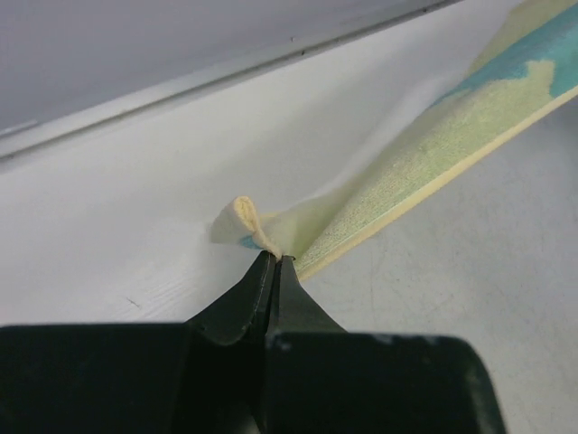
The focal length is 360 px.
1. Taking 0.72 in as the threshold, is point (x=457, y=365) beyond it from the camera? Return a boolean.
true
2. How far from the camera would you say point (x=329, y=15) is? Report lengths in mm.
about 517 mm
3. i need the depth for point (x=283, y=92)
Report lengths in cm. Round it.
about 48 cm
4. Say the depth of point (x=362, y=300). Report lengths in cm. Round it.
about 44 cm
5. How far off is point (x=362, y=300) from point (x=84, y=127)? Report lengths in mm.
about 388 mm
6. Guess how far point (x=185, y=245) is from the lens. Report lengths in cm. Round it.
about 40 cm
